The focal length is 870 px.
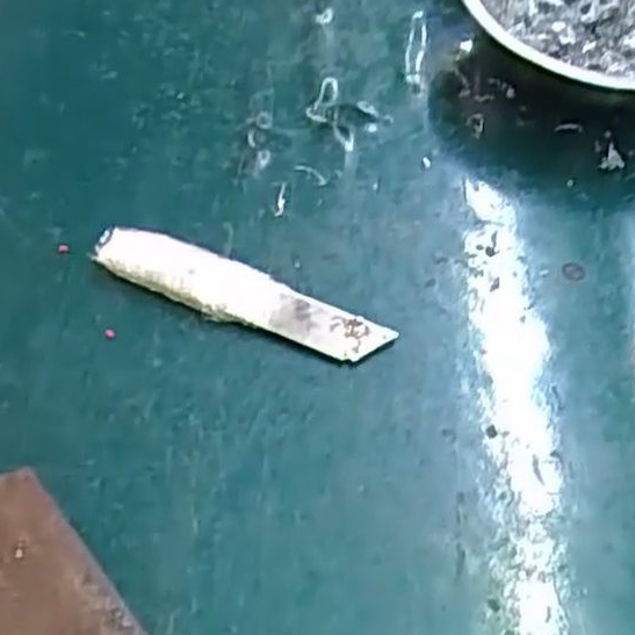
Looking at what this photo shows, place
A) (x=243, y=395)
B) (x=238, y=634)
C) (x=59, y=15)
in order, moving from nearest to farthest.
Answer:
(x=238, y=634) < (x=243, y=395) < (x=59, y=15)

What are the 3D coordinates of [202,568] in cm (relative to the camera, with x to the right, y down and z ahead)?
(-3.3, 7.1, 25.5)

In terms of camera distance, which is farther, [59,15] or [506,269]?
[59,15]

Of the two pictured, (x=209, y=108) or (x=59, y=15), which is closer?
(x=209, y=108)

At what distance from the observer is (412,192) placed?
1.099 feet

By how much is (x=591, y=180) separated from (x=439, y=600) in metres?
0.18

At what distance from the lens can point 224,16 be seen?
39.6 cm

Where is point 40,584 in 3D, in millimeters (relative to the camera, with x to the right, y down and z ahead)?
(-73, 70, 238)

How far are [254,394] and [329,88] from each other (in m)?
0.15

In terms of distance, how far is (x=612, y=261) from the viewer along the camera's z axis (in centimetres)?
31.6

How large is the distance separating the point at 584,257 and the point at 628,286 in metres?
0.02

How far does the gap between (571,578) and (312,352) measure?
107 millimetres

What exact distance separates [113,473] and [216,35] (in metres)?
0.21

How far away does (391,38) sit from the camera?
0.39m

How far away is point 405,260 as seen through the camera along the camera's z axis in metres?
0.32

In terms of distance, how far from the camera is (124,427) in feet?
0.93

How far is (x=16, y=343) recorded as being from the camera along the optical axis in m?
0.30

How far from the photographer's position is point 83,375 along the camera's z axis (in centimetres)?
29.1

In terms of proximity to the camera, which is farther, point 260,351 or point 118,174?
point 118,174

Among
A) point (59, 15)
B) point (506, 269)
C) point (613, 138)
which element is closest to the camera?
point (506, 269)

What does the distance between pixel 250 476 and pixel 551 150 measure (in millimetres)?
183

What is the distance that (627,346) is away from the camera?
0.967ft

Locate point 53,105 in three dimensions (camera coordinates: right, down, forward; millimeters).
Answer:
(-108, -88, 362)
